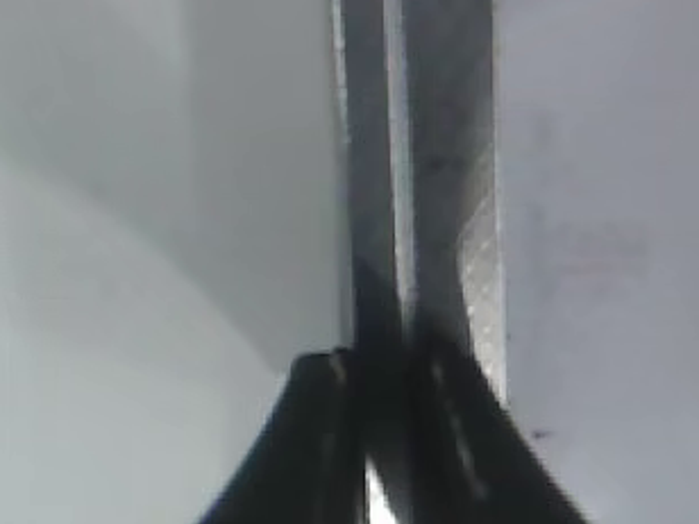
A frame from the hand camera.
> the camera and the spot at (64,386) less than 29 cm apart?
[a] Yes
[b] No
a
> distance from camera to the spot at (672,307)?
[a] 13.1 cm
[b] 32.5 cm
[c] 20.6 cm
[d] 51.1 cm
a
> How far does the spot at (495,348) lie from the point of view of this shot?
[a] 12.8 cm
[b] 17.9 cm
a
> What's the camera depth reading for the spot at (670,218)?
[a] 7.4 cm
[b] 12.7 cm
b
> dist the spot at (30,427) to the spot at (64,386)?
0.7 cm
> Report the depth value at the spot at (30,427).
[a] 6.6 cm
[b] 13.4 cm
b
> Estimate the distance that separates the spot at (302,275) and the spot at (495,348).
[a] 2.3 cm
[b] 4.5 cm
a
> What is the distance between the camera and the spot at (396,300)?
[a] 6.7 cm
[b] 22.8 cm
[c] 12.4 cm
c
